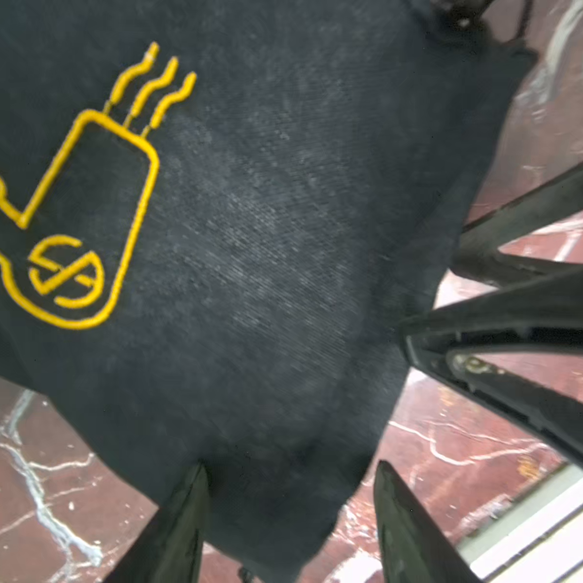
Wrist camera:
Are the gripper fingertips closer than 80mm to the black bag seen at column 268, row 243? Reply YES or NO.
YES
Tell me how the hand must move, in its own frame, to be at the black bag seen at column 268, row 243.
6mm to the left, 57mm up and 27mm forward
